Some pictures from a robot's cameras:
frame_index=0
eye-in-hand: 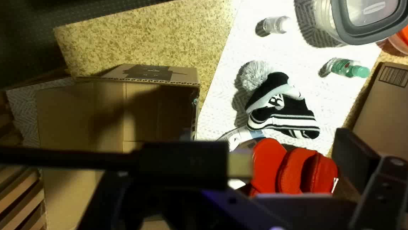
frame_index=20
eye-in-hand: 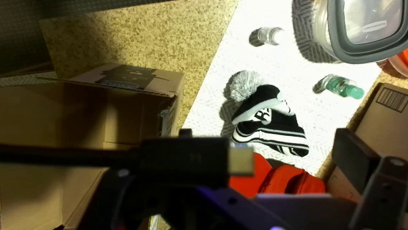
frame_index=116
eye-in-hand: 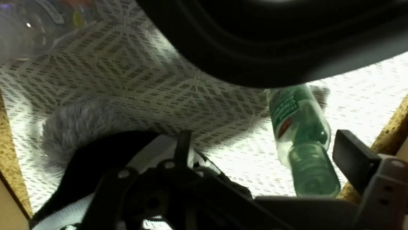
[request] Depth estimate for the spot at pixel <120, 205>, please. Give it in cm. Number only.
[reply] 9.1
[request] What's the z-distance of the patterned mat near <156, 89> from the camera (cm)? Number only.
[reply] 24.2
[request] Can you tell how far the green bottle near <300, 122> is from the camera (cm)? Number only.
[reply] 15.7
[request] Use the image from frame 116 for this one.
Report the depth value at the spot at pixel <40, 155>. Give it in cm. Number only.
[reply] 30.4
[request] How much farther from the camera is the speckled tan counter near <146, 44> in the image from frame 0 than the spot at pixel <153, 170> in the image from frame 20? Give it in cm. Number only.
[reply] 45.1
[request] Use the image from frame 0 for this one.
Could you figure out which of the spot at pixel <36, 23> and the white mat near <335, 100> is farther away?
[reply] spot at pixel <36, 23>
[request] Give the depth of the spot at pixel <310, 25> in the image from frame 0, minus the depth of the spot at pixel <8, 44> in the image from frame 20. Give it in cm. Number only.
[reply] -66.0
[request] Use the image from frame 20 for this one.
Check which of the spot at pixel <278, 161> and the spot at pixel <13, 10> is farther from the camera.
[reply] spot at pixel <13, 10>
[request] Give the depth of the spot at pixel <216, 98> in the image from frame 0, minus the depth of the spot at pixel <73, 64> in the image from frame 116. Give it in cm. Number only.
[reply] 36.8
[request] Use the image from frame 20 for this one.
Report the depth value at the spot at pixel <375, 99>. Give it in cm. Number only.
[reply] 58.5
